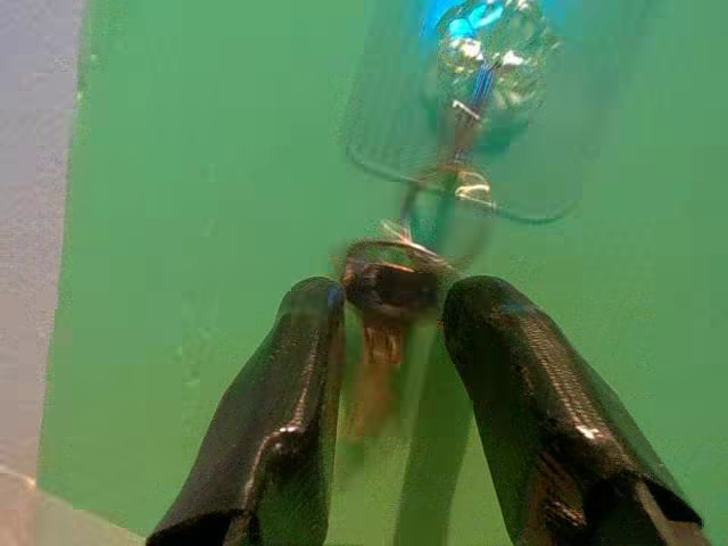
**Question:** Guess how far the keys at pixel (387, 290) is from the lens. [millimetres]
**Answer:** 113 millimetres

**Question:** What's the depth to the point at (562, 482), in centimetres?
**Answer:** 6.2 centimetres

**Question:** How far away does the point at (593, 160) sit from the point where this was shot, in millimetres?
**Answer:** 96 millimetres

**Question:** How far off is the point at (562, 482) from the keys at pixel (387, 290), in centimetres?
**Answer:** 6.0 centimetres

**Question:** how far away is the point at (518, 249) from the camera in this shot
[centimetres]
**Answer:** 10.2 centimetres

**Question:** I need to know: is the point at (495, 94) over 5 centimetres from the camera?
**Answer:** yes

